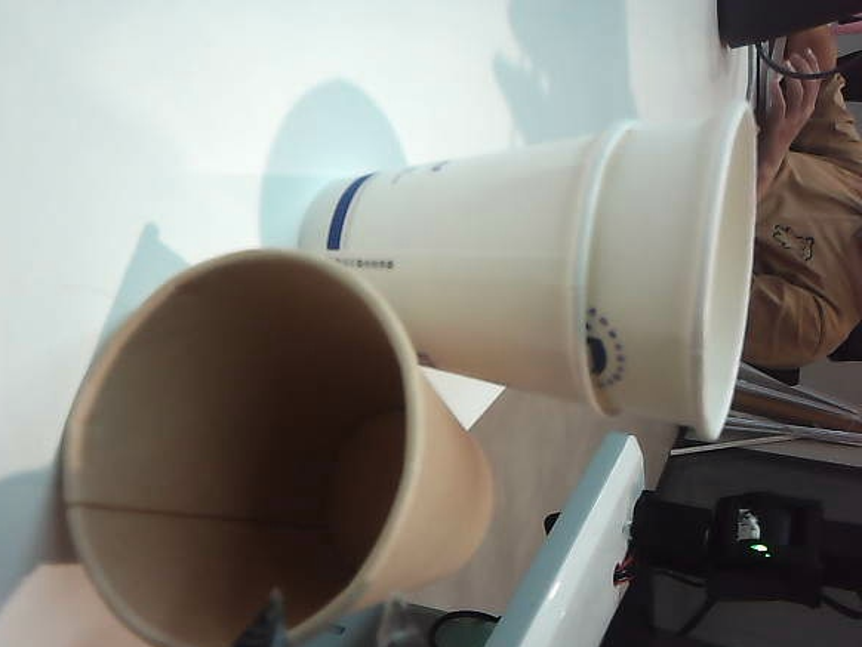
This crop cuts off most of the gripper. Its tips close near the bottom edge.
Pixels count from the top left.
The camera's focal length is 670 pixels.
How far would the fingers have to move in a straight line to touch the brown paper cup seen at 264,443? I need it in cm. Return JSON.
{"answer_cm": 9.0}

